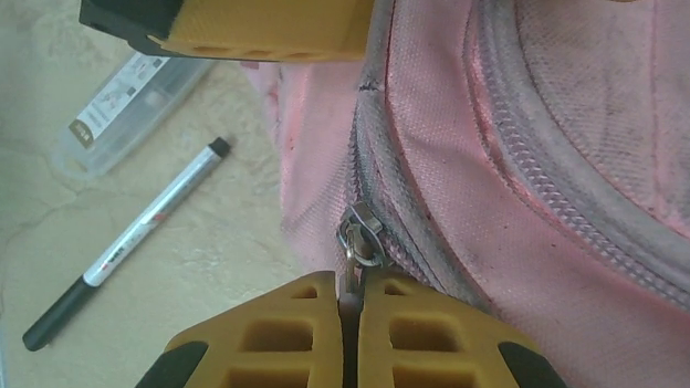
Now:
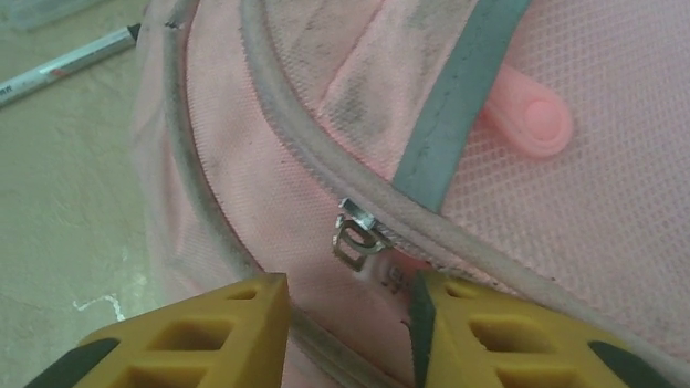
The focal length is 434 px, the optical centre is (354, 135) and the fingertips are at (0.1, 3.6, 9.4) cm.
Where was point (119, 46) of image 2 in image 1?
[208, 169]
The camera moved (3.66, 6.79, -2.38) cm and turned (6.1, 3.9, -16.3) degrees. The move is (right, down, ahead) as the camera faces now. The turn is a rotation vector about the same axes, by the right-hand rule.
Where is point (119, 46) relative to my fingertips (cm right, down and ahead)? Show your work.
Same point in image 1: (208, 169)
Lens distortion: small
Corrected for the turn = (208, 169) rotated by (-6.1, -3.9, 16.3) degrees = (163, 168)
Disparity in y = 168 - 46 = 122 px
Pixels from centre = 168 - 135 = 33 px
Depth = (focal length * move down - pixels from centre * move ahead) / disparity = (434 * 6.79 - 33 * (-2.38)) / 122 = (2946.86 - (-78.54)) / 122 = 3025.4 / 122 = 24.8 cm
Right of the camera ≈ -13.6 cm
Down from the camera ≈ -5.1 cm
From the fingertips = (right, down, depth) - fingertips = (-13.6, -5.1, 24.8) - (0.1, 3.6, 9.4) = (-13.7, -8.7, 15.4) cm
Between the fingers? no
